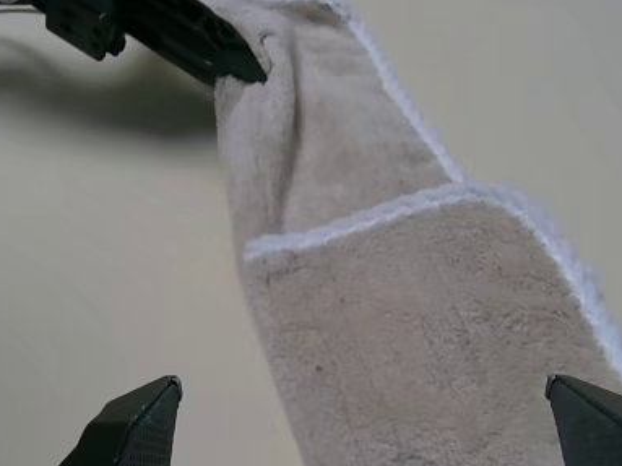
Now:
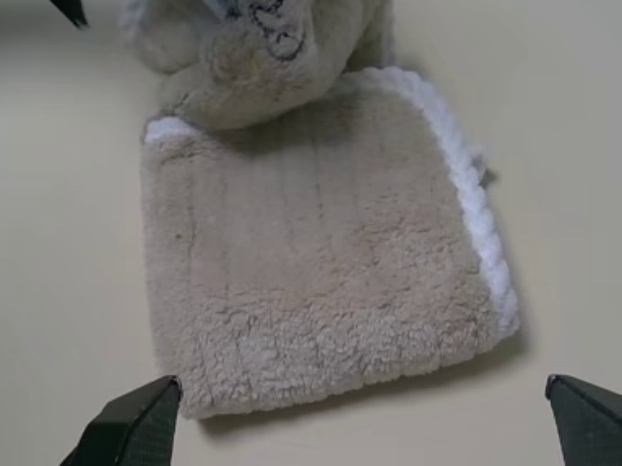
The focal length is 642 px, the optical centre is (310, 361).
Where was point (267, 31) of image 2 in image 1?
moved
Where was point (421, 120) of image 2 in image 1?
moved
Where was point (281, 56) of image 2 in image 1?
moved
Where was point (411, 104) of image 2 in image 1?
moved
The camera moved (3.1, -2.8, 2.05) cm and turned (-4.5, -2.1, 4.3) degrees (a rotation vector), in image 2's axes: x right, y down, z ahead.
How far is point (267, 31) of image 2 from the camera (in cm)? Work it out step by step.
Same point in image 1: it moved, so can't triangulate
Depth by eye ≈ 22.5 cm
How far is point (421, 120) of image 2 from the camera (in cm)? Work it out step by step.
Same point in image 1: it moved, so can't triangulate
Depth by eye ≈ 24.2 cm
